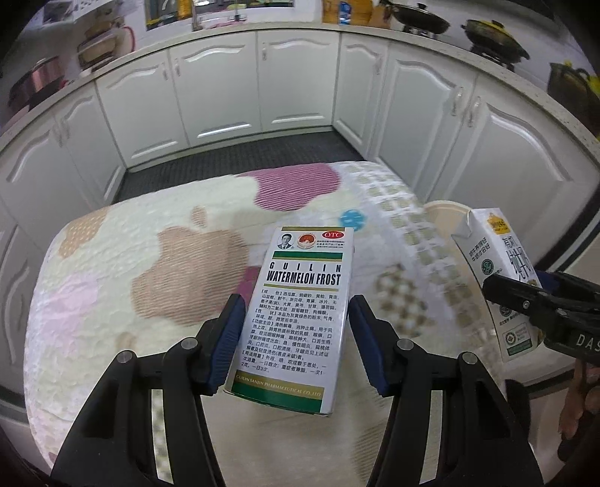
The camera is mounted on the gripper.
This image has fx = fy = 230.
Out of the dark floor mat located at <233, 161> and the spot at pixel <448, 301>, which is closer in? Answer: The spot at pixel <448, 301>
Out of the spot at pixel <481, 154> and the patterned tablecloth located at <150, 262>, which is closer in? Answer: The patterned tablecloth located at <150, 262>
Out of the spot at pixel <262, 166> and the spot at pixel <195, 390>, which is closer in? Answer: The spot at pixel <195, 390>
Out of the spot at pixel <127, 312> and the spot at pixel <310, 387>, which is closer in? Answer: The spot at pixel <310, 387>
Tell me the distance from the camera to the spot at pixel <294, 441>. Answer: 122 mm
